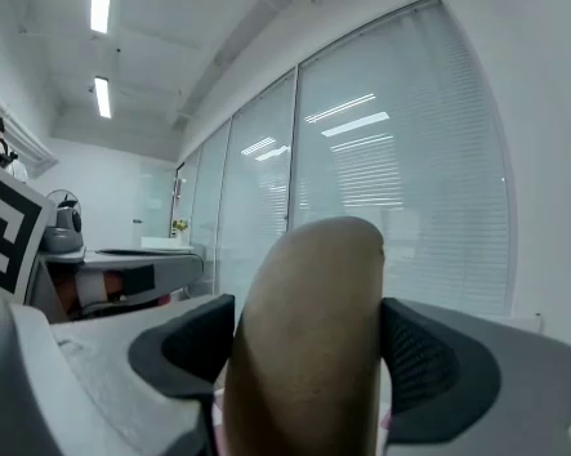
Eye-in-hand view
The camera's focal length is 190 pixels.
The spot at (404,95) sits deeper in the scene than the spot at (449,245), by 10 cm.
The spot at (404,95) and the spot at (331,28) sit about 90 cm from each other.
The depth at the spot at (331,28) is 94 cm.
Relative to the camera, the spot at (342,199) sits at a depth of 92 cm.
The extra depth of the spot at (275,143) over the spot at (424,142) is 75 cm.
Going straight from the spot at (342,199) to the spot at (424,142) covers 45 cm.
The distance between the lens and the spot at (343,77) is 91 cm.
